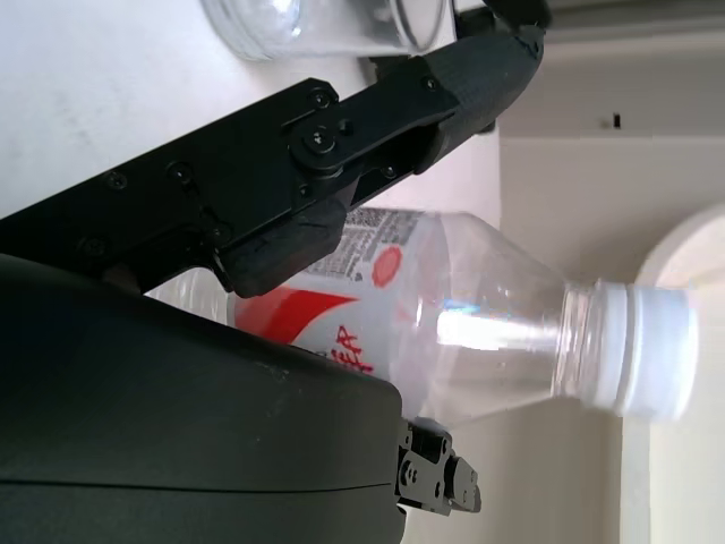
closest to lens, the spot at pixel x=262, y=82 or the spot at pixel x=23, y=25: the spot at pixel x=23, y=25
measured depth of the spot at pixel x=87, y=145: 0.137 m
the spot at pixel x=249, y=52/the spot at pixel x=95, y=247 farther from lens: the spot at pixel x=249, y=52
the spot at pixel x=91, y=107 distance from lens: 0.136 m
